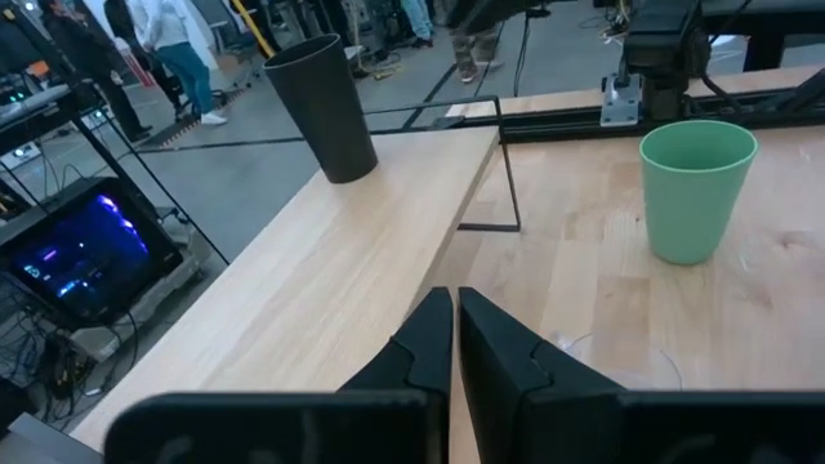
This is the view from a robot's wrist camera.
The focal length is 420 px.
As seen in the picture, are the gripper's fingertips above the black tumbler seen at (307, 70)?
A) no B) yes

A

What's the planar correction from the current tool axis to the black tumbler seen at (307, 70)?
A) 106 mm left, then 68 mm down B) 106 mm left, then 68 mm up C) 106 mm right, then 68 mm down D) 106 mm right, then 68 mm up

B

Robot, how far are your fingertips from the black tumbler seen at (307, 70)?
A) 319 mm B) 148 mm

A

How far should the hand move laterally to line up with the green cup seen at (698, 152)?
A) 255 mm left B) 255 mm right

B

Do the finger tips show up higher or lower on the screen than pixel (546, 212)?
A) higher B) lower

B

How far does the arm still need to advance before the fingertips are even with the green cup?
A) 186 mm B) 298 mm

B

